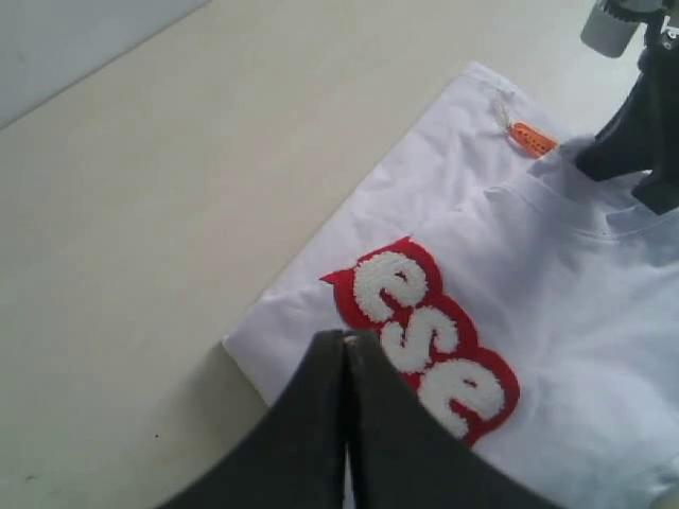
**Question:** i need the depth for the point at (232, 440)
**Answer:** Depth: 315 mm.

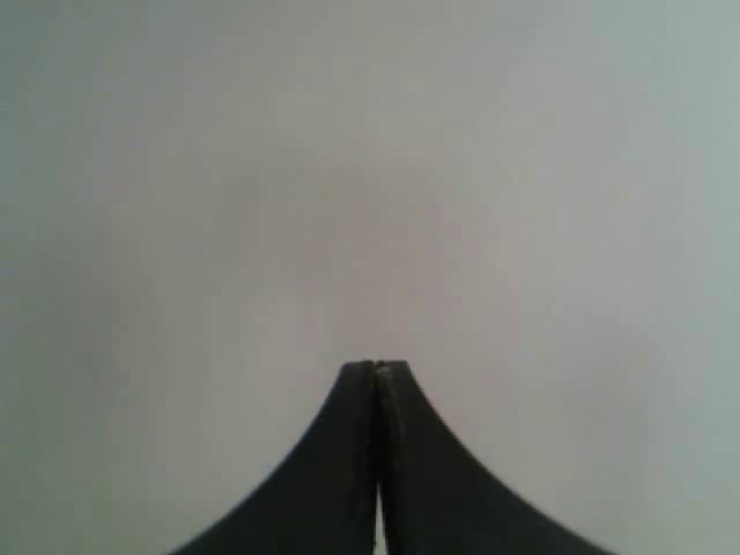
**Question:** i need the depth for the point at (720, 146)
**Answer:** Depth: 363 mm.

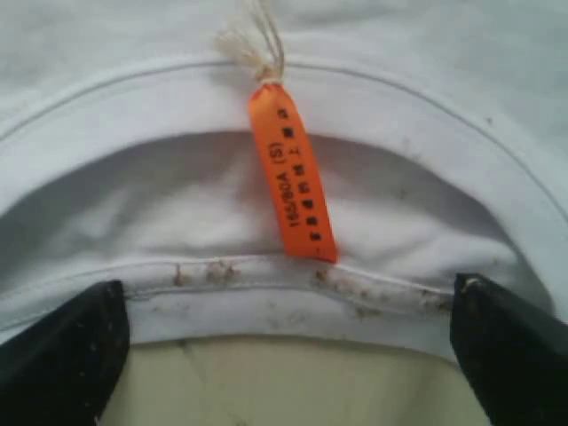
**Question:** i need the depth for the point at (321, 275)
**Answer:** Depth: 127 mm.

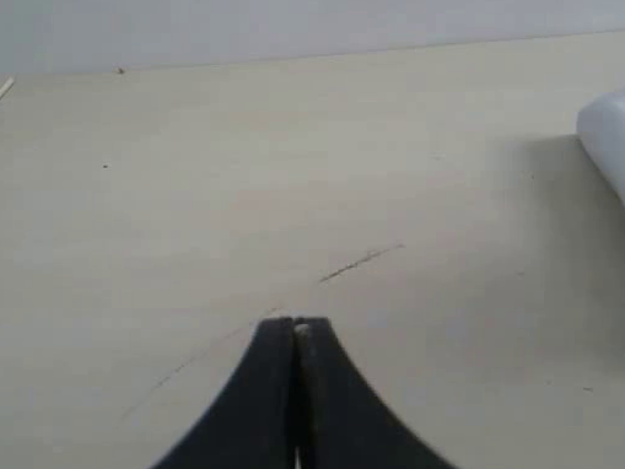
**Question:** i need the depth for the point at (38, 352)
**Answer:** Depth: 355 mm.

